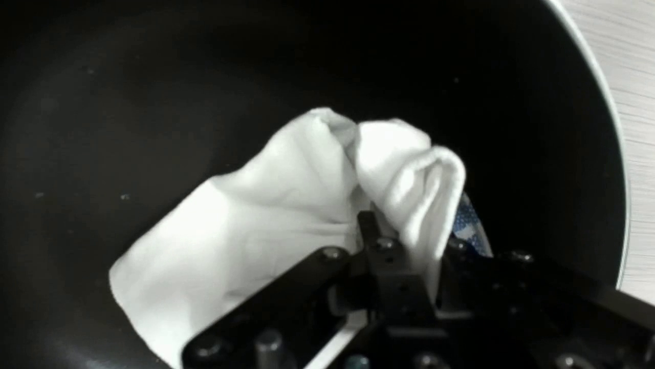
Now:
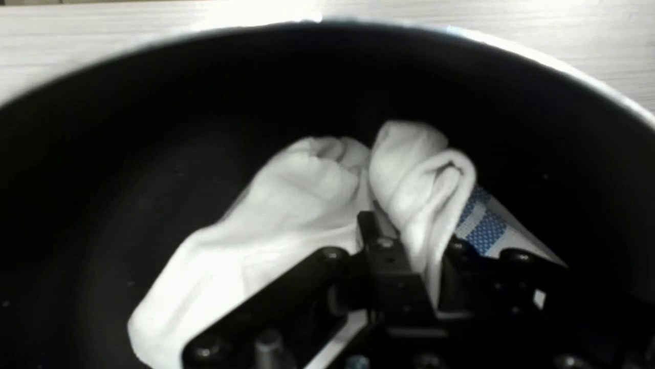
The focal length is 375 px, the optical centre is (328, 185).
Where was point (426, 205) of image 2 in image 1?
moved
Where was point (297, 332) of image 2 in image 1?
on the gripper
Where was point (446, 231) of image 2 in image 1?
moved
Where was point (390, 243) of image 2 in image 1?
on the gripper
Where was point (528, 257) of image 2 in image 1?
on the gripper
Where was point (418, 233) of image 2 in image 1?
moved
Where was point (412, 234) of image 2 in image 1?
moved
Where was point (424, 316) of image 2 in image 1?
on the gripper
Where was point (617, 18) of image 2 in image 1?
out of view
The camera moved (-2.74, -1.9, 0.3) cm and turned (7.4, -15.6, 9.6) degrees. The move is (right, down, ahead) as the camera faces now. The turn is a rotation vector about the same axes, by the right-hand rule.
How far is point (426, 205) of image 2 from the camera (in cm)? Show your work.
Same point in image 1: it moved, so can't triangulate
Estimated depth ~ 14.3 cm
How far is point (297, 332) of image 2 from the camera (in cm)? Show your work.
Same point in image 1: it moves with the camera, so can't triangulate
Estimated depth ~ 9.7 cm
